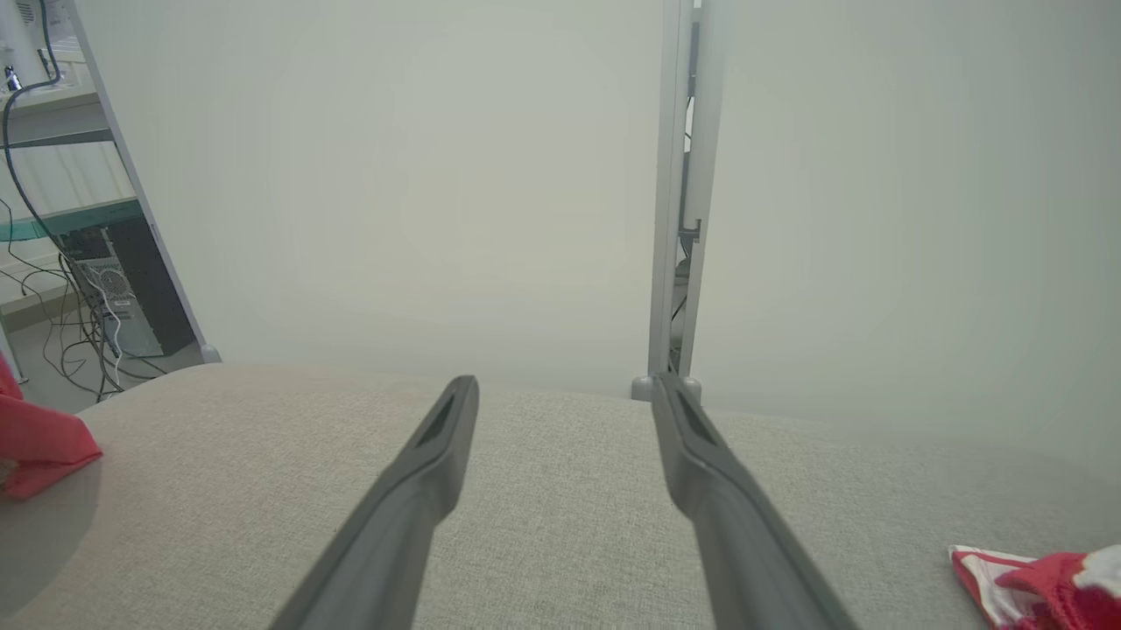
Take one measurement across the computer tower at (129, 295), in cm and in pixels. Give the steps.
Real size ≈ 44.4 cm
Edges: (100, 225), (155, 355)
Size in pixels = √((155 − 100)² + (355 − 225)²) = 141 px
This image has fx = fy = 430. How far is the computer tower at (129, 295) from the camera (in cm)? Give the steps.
Depth = focal length × real size ÷ size in pixels = 430 × 44.4 ÷ 141 = 135.4 cm
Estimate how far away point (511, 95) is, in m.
0.59
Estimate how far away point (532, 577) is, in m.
0.26
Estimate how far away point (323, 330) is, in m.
0.85
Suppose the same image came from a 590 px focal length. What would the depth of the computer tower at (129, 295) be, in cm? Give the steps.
Depth = focal length × real size ÷ size in pixels = 590 × 44.4 ÷ 141 = 185.8 cm
